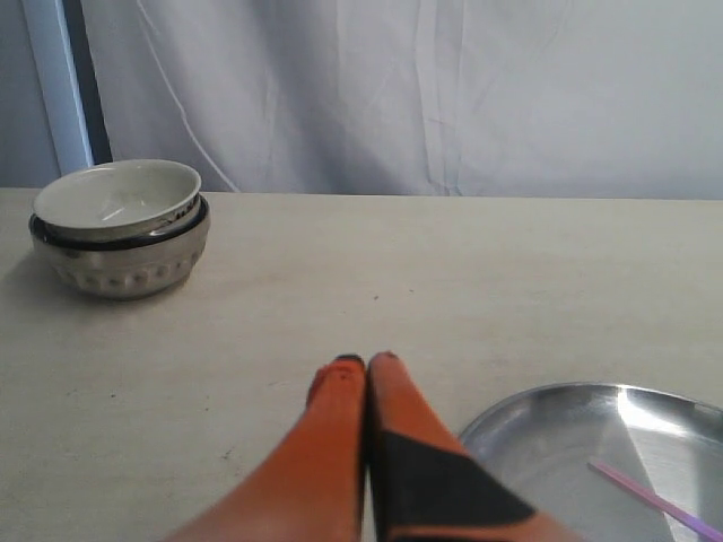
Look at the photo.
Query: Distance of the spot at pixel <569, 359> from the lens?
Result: Maybe 16.9 in.
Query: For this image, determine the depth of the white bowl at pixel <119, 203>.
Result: Depth: 19.5 in.
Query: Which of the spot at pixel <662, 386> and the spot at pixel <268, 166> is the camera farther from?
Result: the spot at pixel <268, 166>
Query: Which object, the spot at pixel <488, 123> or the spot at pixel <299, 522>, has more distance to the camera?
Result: The spot at pixel <488, 123> is the more distant one.
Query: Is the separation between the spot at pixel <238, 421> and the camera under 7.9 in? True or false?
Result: false
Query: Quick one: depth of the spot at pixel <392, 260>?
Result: The spot at pixel <392, 260> sits about 21.7 in away.
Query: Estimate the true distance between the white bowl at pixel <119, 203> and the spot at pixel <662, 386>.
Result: ~18.3 in
